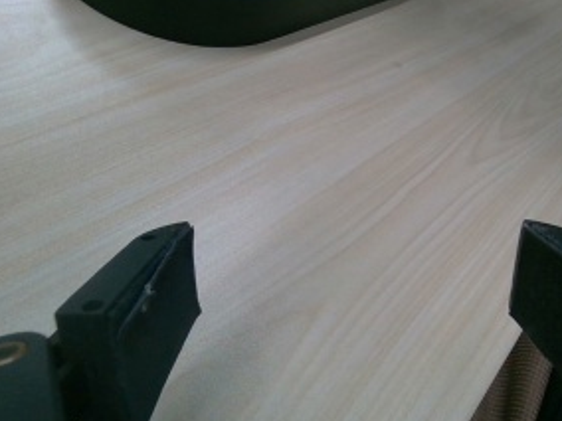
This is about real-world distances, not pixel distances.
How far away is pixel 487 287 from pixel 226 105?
152 mm

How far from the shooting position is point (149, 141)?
0.187 m

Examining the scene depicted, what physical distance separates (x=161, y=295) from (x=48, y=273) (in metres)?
0.083

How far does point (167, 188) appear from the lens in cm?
17.6

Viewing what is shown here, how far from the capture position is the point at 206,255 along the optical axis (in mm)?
165

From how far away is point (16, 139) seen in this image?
0.170 m

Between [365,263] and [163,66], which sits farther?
[163,66]

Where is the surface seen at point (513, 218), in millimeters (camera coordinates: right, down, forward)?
(128, 4, 226)

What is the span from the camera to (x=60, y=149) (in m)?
0.173

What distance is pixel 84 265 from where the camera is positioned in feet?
0.495

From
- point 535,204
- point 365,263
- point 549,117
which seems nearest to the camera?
point 365,263

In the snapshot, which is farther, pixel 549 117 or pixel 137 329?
pixel 549 117

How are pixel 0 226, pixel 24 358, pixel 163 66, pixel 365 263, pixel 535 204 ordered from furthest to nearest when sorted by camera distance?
pixel 535 204 → pixel 163 66 → pixel 365 263 → pixel 0 226 → pixel 24 358

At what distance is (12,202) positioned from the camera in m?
0.156

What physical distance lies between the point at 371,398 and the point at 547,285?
91mm

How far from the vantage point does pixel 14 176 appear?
16.2 cm

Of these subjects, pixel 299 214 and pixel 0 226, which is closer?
pixel 0 226

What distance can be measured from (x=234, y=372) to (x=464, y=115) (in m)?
0.213

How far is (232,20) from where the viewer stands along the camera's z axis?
22.1 cm

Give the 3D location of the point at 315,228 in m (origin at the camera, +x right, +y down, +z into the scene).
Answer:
(0.015, 0.008, 0.186)

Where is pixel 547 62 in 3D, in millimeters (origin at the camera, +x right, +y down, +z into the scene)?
(224, -125, 346)

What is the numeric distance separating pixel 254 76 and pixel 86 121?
0.285ft

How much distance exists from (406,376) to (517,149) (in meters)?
0.178
